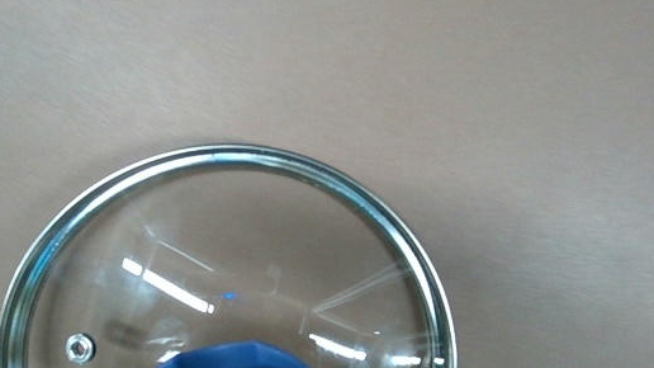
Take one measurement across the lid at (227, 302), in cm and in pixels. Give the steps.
True span ~ 16.8 cm
Opposite edges: (5, 302), (445, 302)
Span in the image = 445 - 5 = 440 px
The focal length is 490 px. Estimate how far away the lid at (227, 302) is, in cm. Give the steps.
Depth = focal length * true span / span in the image = 490 * 16.8 / 440 = 18.7 cm
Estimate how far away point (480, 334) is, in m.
0.196
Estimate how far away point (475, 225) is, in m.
0.188
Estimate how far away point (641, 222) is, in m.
0.188
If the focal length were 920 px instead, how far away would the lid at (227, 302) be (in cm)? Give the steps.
Depth = focal length * true span / span in the image = 920 * 16.8 / 440 = 35.1 cm
